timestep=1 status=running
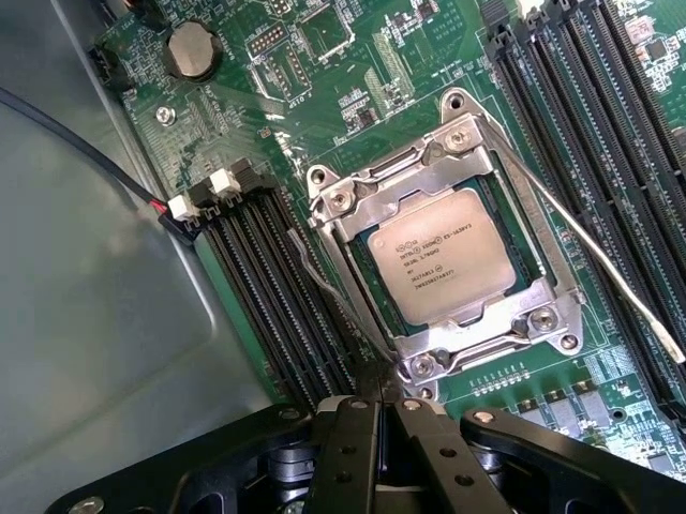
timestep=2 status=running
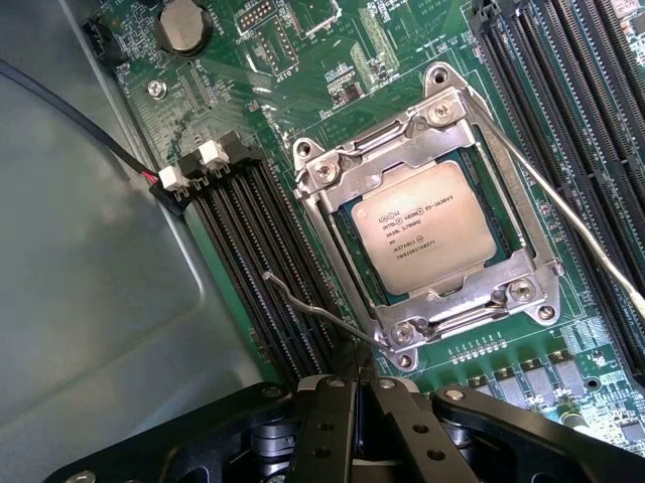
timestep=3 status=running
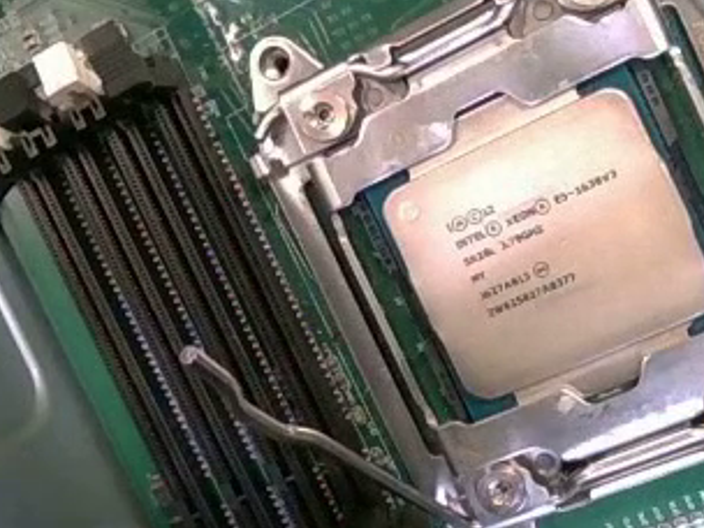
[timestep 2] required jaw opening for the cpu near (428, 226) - 0.043 meters
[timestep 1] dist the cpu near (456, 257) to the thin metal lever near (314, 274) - 0.054 meters
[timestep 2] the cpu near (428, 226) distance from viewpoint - 0.143 meters
